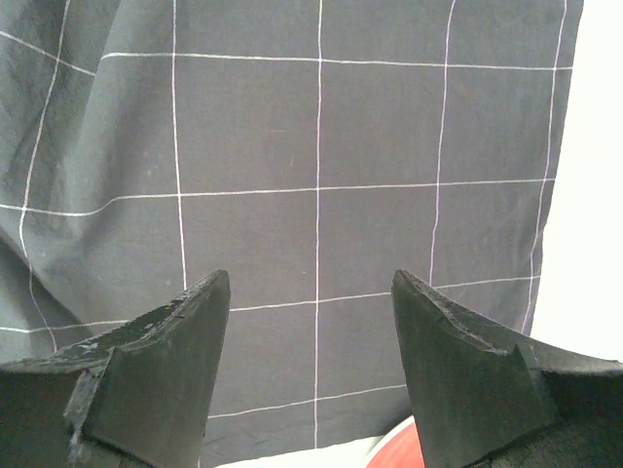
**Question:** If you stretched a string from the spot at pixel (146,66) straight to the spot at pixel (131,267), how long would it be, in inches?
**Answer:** Approx. 5.1 in.

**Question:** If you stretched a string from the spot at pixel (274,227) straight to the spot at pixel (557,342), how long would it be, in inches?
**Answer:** Approx. 11.7 in.

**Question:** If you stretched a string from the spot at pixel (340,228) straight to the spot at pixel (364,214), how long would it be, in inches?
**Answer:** Approx. 0.9 in.

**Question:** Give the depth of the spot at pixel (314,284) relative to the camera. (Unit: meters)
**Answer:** Approx. 0.290 m.

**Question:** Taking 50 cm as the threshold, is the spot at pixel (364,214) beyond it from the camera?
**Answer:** No.

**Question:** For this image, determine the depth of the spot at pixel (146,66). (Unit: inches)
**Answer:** Approx. 9.2 in.

